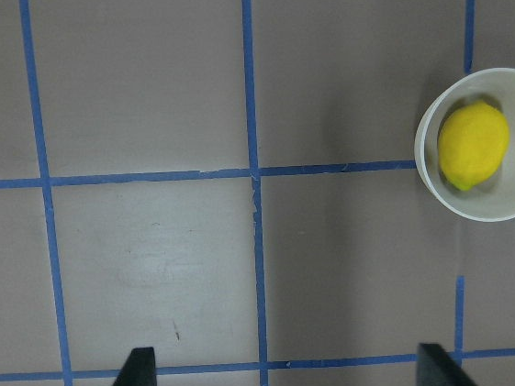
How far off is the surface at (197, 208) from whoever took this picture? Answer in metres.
0.488 m.
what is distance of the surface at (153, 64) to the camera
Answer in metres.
The surface at (153, 64) sits about 0.466 m away.
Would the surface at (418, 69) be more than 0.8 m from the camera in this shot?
no
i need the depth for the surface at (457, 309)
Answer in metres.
Close to 0.514 m.
